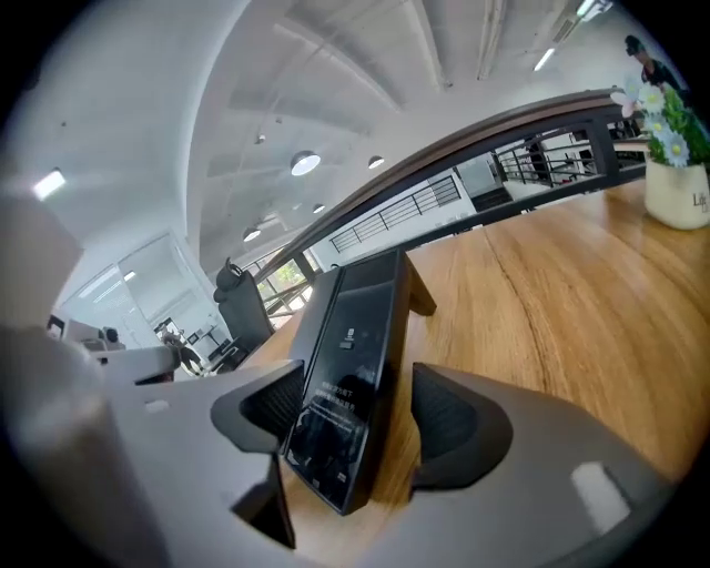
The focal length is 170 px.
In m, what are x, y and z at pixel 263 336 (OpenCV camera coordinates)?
(-0.666, 0.369, 1.062)

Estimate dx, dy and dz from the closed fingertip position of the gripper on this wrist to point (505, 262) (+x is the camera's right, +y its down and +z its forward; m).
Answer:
(0.222, -0.086, 0.088)

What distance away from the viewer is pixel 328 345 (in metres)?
0.117

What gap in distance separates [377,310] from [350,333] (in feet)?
0.093

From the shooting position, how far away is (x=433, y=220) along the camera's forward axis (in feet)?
16.883

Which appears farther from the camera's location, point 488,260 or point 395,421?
point 488,260

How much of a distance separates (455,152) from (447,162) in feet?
0.112

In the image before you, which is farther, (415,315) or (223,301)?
(223,301)

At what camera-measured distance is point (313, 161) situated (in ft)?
7.427

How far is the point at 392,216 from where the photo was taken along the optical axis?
240.22 inches

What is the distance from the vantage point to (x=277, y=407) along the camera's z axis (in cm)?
6.3

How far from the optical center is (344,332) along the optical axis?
117 millimetres

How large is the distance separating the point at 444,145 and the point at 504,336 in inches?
18.77

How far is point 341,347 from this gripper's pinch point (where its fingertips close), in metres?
0.012

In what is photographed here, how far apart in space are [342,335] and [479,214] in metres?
0.507

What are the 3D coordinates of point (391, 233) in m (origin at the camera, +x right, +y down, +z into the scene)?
(1.297, -1.977, 6.194)

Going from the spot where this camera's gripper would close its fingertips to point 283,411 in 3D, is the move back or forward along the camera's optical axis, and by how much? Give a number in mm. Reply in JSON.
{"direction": "back", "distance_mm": 40}

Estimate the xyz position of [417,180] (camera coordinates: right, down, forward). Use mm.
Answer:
(174, -302, 420)

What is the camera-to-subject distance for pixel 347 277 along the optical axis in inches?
5.57

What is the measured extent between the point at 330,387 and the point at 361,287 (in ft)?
0.246

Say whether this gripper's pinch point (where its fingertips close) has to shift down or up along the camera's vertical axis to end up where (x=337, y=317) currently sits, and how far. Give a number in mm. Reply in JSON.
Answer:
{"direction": "up", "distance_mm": 27}

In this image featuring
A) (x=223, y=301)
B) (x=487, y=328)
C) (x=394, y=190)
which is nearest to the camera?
(x=487, y=328)

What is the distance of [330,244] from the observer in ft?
25.201

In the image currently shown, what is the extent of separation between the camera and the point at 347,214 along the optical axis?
1.914 ft

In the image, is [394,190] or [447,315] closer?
[447,315]

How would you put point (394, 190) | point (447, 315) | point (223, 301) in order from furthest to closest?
point (223, 301)
point (394, 190)
point (447, 315)

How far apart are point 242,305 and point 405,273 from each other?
4.071ft
